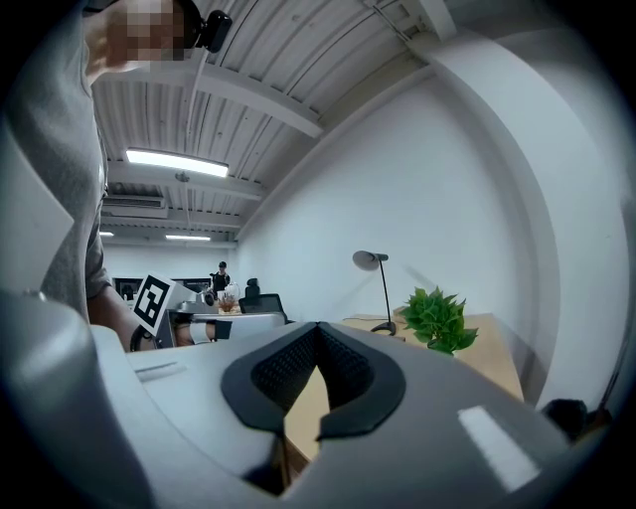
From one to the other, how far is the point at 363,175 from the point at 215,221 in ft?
12.483

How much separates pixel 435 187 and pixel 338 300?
1.205 metres

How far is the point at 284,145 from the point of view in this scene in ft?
6.020

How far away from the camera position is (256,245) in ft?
9.868

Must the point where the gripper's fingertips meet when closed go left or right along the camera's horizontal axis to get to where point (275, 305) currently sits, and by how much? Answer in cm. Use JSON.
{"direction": "left", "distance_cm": 48.3}

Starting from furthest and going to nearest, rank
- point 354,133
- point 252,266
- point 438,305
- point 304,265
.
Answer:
1. point 252,266
2. point 304,265
3. point 354,133
4. point 438,305

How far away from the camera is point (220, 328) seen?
0.129 m

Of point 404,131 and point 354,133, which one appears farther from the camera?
point 354,133

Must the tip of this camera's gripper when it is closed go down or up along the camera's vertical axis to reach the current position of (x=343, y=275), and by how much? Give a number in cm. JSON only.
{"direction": "down", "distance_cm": 16.0}

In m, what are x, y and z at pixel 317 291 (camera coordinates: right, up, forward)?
(-0.022, -0.431, 1.611)

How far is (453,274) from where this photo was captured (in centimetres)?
70.0

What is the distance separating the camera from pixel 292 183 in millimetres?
2007

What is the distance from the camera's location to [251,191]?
2.470 meters

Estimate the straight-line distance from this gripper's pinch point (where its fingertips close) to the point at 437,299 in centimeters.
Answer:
42.4

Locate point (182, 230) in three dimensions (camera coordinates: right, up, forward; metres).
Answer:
(-4.406, 0.720, 3.796)

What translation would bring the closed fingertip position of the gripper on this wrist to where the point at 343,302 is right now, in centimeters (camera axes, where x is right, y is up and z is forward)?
(22.7, -41.1, 123.0)

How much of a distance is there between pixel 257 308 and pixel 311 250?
0.857 m

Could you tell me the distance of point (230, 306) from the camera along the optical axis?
1.353 meters

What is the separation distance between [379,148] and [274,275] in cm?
220.3

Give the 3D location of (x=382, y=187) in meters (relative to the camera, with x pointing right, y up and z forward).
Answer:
(0.483, 0.504, 1.056)

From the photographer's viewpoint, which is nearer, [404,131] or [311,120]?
[404,131]

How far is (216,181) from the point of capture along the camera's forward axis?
6.715 ft

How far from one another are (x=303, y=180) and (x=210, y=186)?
1.560m

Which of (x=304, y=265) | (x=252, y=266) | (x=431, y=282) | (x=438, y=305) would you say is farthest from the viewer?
(x=252, y=266)

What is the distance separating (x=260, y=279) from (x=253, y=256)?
614 mm

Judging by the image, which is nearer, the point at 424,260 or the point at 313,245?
the point at 424,260

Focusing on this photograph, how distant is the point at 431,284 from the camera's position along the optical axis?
79.7 centimetres
